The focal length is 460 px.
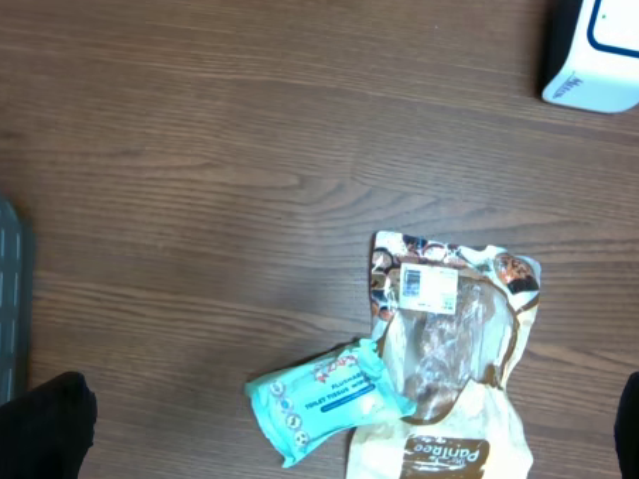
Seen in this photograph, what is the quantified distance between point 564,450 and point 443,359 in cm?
14.8

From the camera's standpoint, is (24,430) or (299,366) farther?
(299,366)

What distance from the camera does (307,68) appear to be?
435 mm

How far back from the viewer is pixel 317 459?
40.0 cm

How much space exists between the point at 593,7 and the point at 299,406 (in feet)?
1.351

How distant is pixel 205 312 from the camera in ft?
1.336

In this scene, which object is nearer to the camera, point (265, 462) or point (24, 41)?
point (265, 462)

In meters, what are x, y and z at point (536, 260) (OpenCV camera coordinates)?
(0.205, 0.020, 0.428)

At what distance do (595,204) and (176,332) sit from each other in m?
0.411

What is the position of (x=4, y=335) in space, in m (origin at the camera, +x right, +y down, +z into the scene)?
(-0.241, 0.074, 0.353)

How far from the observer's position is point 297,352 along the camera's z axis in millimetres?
408

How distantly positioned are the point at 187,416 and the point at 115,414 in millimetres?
61

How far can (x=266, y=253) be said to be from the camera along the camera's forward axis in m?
0.415

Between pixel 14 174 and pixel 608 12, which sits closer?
pixel 608 12

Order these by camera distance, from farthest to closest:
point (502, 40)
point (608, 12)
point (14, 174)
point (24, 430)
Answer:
point (502, 40), point (14, 174), point (608, 12), point (24, 430)

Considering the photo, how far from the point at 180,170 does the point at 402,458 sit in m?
0.315

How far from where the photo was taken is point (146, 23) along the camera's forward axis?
17.00 inches

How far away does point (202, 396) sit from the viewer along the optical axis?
40.0 cm

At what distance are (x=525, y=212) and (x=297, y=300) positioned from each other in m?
0.230

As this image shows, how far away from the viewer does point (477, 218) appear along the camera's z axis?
0.429 metres

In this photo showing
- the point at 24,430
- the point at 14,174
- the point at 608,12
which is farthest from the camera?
the point at 14,174

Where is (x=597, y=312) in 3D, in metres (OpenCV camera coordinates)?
(0.262, 0.069, 0.425)

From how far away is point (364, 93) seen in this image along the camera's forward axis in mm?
436
